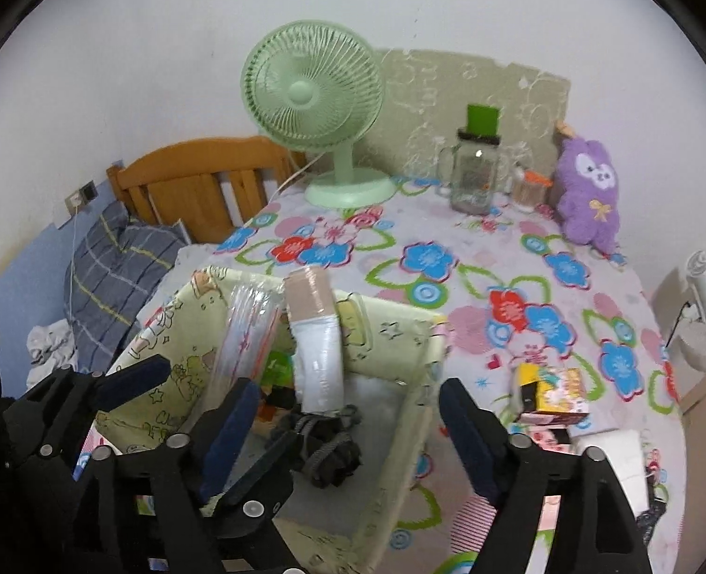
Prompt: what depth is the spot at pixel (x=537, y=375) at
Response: 7.9 inches.

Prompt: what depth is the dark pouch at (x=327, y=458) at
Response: 6.0 inches.

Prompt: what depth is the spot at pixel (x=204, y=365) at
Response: 8.7 inches.

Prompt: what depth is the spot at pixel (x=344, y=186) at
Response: 20.0 inches.

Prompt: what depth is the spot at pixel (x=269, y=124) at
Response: 15.1 inches.

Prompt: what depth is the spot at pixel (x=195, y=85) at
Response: 21.7 inches.

